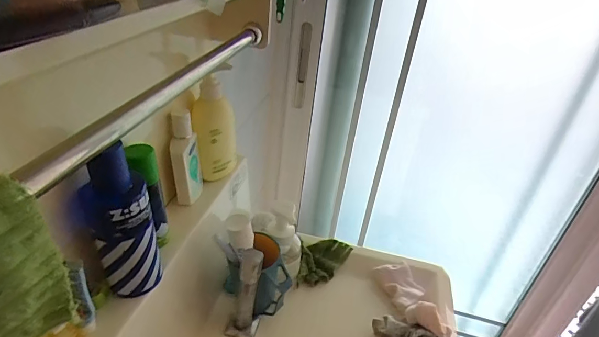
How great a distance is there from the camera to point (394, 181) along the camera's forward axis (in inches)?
55.69

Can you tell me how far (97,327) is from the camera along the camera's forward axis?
377mm

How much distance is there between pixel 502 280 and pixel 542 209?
0.266 meters

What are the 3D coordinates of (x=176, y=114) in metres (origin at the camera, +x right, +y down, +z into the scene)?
(-0.154, -0.068, 0.481)

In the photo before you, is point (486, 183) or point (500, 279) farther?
point (486, 183)

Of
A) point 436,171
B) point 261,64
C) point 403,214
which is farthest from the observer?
point 403,214

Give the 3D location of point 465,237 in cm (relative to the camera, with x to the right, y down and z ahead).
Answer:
(75.7, 31.4, 175.0)

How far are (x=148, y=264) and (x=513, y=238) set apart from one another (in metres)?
1.064

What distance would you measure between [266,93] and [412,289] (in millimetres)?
631

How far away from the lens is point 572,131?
0.945m

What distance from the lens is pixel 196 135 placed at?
52.7 centimetres

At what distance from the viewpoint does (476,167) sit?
4.961ft

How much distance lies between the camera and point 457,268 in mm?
1786

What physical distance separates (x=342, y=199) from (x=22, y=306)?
1.518 meters

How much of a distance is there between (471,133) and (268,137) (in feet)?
2.373

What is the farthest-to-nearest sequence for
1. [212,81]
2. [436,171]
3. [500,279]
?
[436,171] > [500,279] > [212,81]

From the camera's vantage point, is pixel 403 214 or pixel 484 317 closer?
pixel 484 317

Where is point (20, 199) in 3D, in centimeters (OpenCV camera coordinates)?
(-14.3, 1.6, 19.7)

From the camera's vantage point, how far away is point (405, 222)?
1.587 meters

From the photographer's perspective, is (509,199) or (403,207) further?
(509,199)

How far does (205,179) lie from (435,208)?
123.4cm

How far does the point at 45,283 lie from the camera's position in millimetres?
218

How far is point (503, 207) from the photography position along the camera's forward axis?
1.738m
